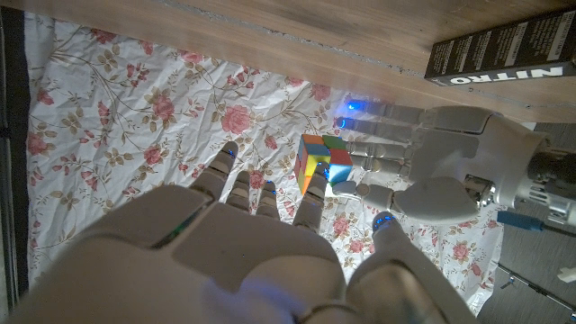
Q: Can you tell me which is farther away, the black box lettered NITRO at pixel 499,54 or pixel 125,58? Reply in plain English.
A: I'd go with pixel 125,58.
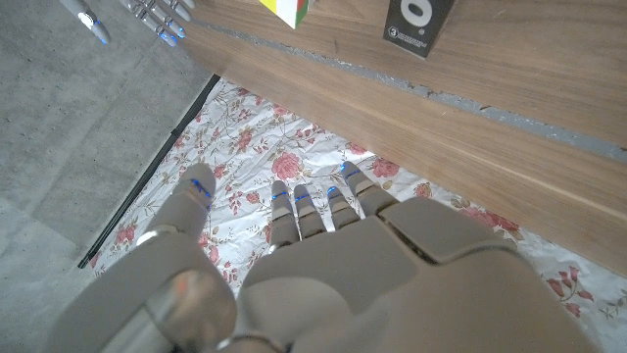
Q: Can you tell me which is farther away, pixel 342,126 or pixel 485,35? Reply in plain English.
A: I'd go with pixel 342,126.
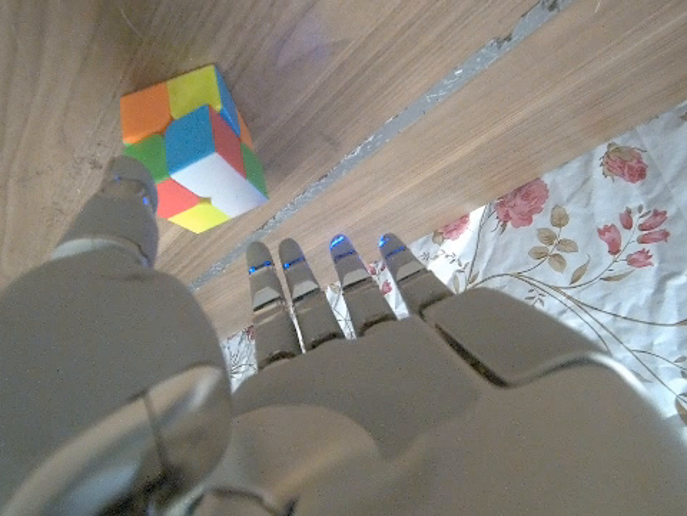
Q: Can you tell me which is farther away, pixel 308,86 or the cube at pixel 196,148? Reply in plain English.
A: I'd go with pixel 308,86.
